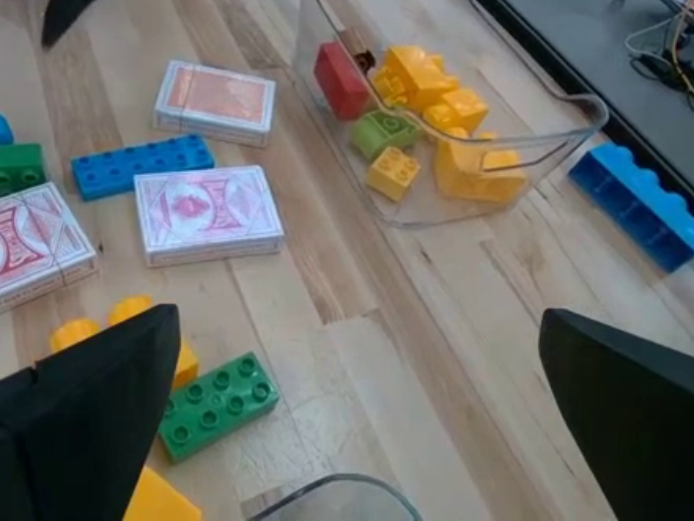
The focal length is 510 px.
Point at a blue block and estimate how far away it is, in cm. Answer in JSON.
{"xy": [672, 235], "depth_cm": 43.8}
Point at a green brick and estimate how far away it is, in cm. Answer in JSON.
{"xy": [232, 395], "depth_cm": 27.9}
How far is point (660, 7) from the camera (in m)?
3.164
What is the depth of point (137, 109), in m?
0.416
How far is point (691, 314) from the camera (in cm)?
42.6
